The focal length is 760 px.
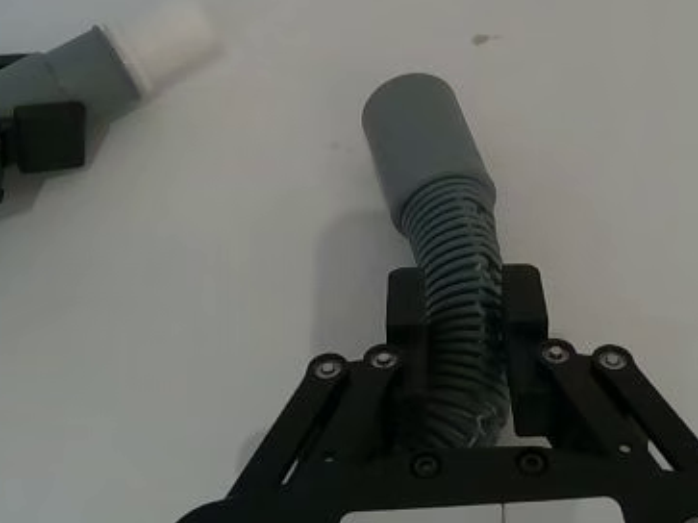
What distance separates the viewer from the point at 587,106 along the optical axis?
0.21 m

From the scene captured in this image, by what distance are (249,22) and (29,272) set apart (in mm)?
100

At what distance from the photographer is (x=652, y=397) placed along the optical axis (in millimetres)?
138

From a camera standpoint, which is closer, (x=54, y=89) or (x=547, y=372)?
(x=547, y=372)

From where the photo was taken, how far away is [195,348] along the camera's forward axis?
18.9 cm

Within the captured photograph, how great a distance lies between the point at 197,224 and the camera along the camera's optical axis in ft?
0.68

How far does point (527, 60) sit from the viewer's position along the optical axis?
0.719ft

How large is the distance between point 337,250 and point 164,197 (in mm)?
52

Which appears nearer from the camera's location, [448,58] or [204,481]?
[204,481]

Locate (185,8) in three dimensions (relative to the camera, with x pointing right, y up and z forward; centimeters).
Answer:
(-5.3, 8.2, 24.7)

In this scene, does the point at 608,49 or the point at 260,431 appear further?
the point at 608,49

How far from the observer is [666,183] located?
19.1cm

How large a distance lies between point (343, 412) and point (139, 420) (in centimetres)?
6.0

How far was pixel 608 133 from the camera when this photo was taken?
0.20 metres

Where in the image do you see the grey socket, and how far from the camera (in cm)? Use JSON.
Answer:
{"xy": [412, 133], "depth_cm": 18.6}

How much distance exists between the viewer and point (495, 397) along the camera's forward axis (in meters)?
0.16

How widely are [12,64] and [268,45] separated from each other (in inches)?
2.81

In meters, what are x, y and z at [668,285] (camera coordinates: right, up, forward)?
(0.078, -0.006, 0.178)
